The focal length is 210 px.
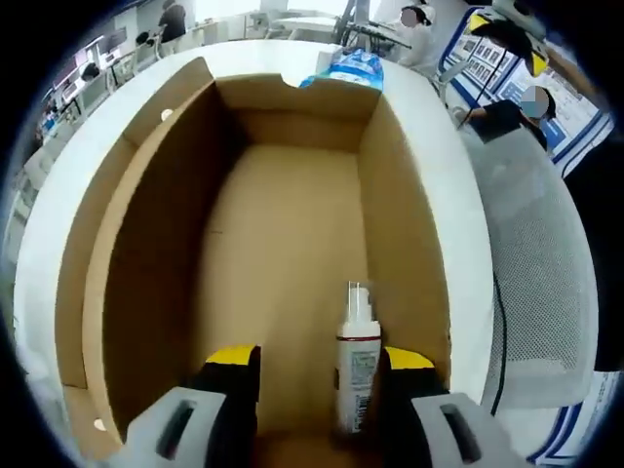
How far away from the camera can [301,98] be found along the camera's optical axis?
146mm

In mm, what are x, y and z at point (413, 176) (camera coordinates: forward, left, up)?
(106, -55, 45)

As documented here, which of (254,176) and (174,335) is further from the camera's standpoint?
(254,176)

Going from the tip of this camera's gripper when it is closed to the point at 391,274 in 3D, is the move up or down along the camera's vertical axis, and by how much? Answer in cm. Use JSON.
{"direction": "up", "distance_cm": 3.7}

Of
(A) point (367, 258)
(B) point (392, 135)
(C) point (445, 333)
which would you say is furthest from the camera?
(A) point (367, 258)

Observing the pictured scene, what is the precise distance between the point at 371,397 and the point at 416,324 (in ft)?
0.195

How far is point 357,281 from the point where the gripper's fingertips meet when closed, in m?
0.057

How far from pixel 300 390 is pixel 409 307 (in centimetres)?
9.8

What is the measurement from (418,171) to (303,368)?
0.152m

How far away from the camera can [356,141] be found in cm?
19.6

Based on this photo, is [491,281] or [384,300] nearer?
[384,300]

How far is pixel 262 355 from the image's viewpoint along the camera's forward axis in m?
0.132

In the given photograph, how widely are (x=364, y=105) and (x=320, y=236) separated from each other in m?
0.133

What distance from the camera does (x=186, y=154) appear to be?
4.48 inches

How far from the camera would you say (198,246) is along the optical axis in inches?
5.89

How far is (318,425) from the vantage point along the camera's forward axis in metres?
0.118

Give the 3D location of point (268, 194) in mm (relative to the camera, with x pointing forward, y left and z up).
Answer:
(177, 48, 54)

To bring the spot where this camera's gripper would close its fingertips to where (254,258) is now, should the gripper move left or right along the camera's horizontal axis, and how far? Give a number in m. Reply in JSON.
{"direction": "left", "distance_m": 0.049}

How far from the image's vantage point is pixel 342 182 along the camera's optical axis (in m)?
0.194

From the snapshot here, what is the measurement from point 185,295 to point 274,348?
0.079 metres

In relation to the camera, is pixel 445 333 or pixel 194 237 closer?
pixel 445 333

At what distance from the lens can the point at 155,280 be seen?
0.093 metres

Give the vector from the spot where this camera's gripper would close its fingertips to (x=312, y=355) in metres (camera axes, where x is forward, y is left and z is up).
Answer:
(0.013, 0.004, -0.024)

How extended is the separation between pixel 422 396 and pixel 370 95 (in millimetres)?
215

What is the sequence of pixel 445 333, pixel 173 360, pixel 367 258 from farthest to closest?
1. pixel 367 258
2. pixel 173 360
3. pixel 445 333

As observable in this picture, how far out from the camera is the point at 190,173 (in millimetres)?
125

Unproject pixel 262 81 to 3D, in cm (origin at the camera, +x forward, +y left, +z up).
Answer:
(12.4, 5.0, 14.7)
